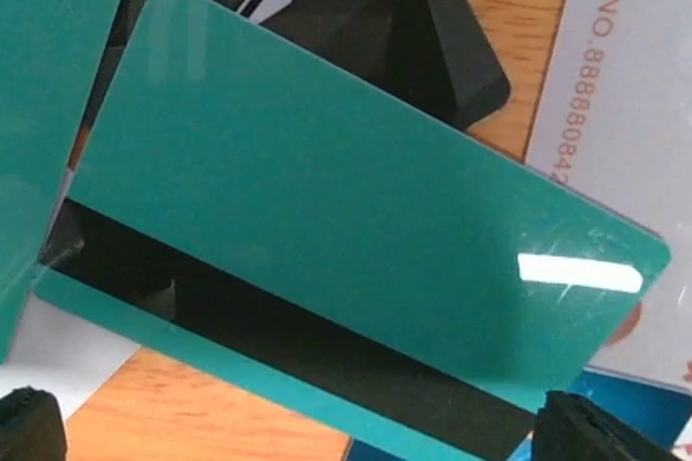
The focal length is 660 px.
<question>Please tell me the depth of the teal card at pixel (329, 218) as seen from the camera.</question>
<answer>4 inches</answer>
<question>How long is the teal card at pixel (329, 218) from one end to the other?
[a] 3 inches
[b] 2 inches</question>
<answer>a</answer>
